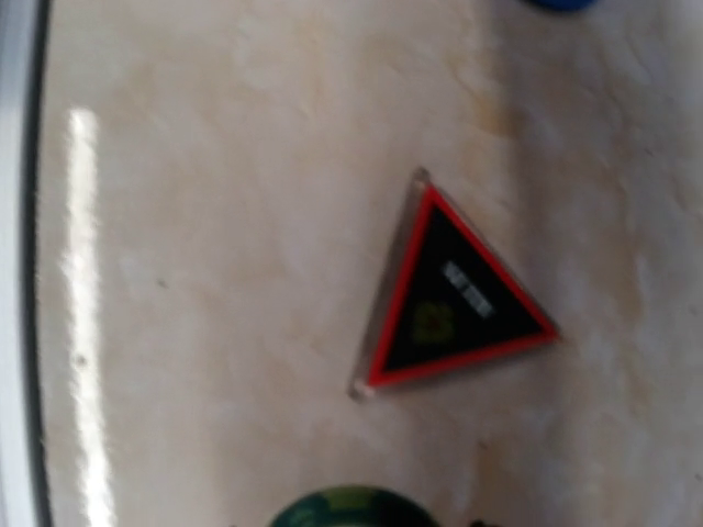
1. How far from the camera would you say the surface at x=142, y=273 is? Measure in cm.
15.1
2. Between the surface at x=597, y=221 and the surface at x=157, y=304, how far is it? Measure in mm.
142
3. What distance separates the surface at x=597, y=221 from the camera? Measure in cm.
17.9
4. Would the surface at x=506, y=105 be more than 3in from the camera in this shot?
yep
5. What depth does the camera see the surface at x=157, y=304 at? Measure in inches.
5.9
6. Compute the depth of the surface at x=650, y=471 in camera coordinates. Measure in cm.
17.4
